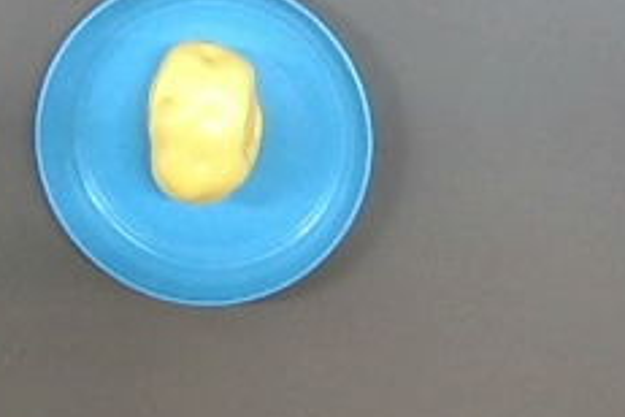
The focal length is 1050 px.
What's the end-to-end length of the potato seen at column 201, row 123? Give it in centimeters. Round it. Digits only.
9

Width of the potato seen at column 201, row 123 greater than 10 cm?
No.

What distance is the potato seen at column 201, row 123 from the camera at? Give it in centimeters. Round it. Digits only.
58

